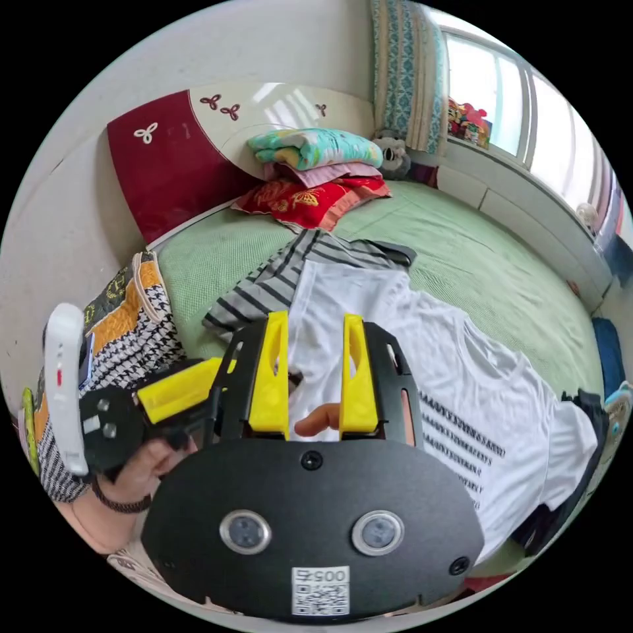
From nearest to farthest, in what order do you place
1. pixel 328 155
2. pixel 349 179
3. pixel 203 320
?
pixel 203 320 < pixel 328 155 < pixel 349 179

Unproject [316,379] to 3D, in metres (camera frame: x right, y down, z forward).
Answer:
(-0.003, 0.079, 0.243)

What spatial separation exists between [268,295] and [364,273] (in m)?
0.174

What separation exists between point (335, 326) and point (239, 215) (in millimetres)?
582

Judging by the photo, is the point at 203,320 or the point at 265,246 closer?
the point at 203,320

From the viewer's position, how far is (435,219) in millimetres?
590

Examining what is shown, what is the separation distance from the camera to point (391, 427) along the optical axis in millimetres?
58

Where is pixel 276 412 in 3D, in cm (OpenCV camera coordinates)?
(-1.6, 3.4, 6.4)

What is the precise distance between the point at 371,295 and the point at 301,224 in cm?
34.2

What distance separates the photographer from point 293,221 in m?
0.507

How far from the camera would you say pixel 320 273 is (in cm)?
33.2

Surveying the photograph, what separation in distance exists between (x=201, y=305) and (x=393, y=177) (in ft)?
4.082

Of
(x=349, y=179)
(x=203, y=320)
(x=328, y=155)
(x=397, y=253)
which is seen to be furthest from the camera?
(x=349, y=179)

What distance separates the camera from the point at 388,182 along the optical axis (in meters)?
0.862

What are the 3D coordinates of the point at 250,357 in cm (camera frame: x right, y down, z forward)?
(-3.2, 1.7, 8.4)

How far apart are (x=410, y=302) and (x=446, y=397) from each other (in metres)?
0.173

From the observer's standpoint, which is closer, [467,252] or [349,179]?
[467,252]

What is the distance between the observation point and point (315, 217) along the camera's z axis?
48.7 cm

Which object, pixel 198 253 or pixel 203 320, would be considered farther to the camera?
pixel 198 253

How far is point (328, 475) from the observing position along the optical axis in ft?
0.135

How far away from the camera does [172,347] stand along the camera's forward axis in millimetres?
363

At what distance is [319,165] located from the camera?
0.461 m

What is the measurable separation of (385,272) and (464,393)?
0.250 metres
